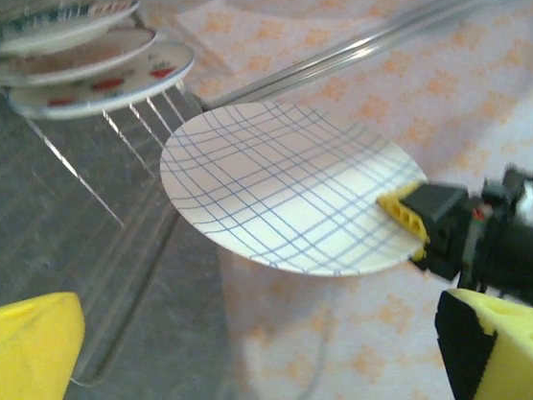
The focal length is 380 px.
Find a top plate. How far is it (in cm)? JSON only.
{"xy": [279, 181], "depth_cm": 34.2}
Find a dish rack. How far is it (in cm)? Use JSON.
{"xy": [68, 207], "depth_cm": 46.1}
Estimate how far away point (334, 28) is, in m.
0.691
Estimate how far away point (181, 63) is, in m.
0.437
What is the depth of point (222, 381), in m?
0.622
